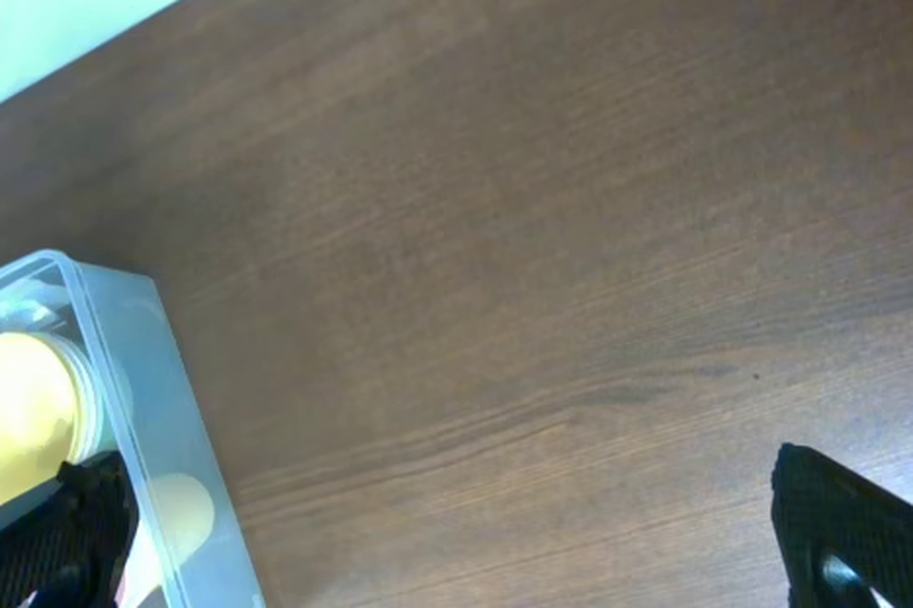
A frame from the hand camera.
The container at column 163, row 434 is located thirty-nine centimetres from the end effector's fingertips.
